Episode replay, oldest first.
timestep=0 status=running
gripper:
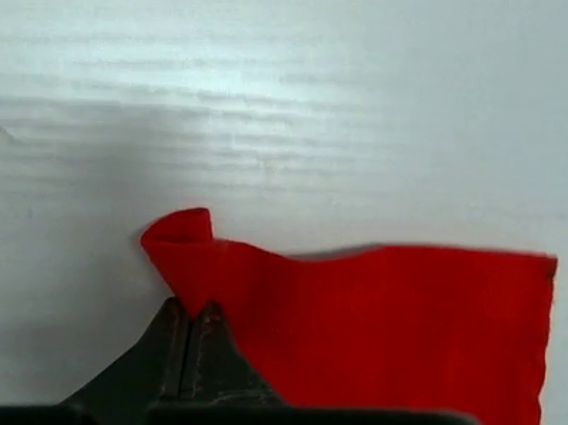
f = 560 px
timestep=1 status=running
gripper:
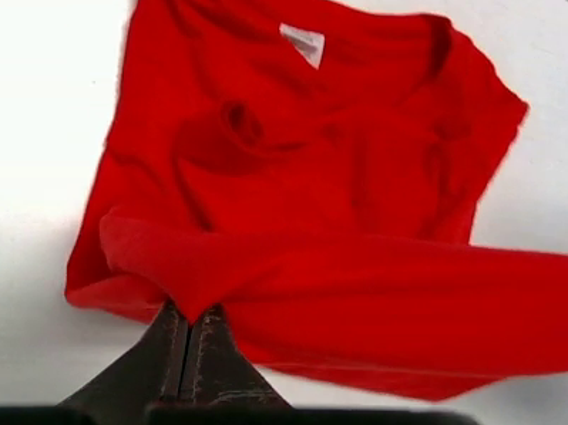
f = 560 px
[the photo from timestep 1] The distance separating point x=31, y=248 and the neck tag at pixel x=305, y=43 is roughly 19.0 cm.
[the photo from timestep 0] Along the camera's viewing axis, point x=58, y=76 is 12.8 cm out.
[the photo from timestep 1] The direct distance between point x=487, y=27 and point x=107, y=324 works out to 30.4 cm.
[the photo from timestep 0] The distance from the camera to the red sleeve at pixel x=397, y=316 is 16.1 cm.
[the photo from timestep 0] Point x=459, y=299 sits 16.5 cm from the camera.
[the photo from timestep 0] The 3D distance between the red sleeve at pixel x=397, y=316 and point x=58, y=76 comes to 11.0 cm.
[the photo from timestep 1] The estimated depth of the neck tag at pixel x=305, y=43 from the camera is 33.0 cm.
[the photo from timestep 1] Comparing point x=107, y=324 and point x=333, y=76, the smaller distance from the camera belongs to point x=107, y=324.
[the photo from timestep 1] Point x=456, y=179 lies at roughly 37.3 cm from the camera.
